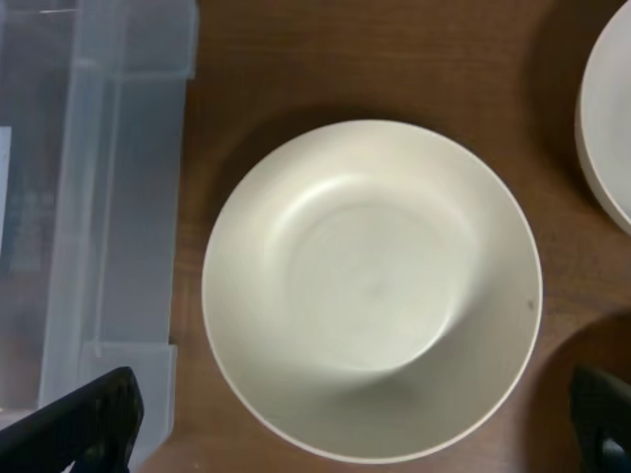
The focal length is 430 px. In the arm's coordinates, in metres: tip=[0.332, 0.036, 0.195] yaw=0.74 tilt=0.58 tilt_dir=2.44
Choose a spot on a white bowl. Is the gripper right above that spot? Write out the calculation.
White bowl: pixel (372, 270)
Spot straight below the gripper: (370, 328)
Offset right in the picture ~ 0.002 m
Offset up in the picture ~ 0.040 m
Picture right, in the arm's axes = (cos(yaw), sin(yaw)) = (cos(0.74), sin(0.74)) = (0.738, 0.674)
Picture up, in the arm's axes = (-sin(yaw), cos(yaw)) = (-0.674, 0.738)
Move = offset right * picture right + offset up * picture up = 0.002 * (0.738, 0.674) + 0.040 * (-0.674, 0.738) = (-0.025, 0.031) m
Goal = tip + move = (0.332, 0.036) + (-0.025, 0.031) = (0.307, 0.067) m
Distance to move = sqrt((-0.025)**2 + 0.031**2) = 0.040 m
Lined up (within 0.02 m)? 0.040 >= 0.02, so no
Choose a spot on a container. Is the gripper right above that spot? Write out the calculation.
Container: pixel (61, 72)
Spot straight below the gripper: (370, 328)
Offset right in the picture ~ -0.251 m
Offset up in the picture ~ 0.200 m
Picture right, in the arm's axes = (cos(yaw), sin(yaw)) = (cos(0.74), sin(0.74)) = (0.738, 0.674)
Picture up, in the arm's axes = (-sin(yaw), cos(yaw)) = (-0.674, 0.738)
Move = offset right * picture right + offset up * picture up = -0.251 * (0.738, 0.674) + 0.200 * (-0.674, 0.738) = (-0.320, -0.022) m
Goal = tip + move = (0.332, 0.036) + (-0.320, -0.022) = (0.012, 0.014) m
Distance to move = sqrt((-0.320)**2 + (-0.022)**2) = 0.321 m
Lined up (within 0.02 m)? 0.321 >= 0.02, so no
